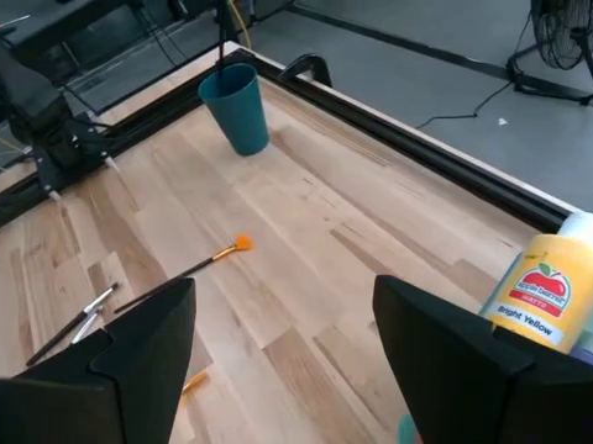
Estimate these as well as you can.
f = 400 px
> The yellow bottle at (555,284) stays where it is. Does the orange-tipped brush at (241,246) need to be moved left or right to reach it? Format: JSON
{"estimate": "right"}
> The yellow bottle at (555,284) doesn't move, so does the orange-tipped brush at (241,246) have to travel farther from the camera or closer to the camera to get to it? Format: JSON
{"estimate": "closer"}
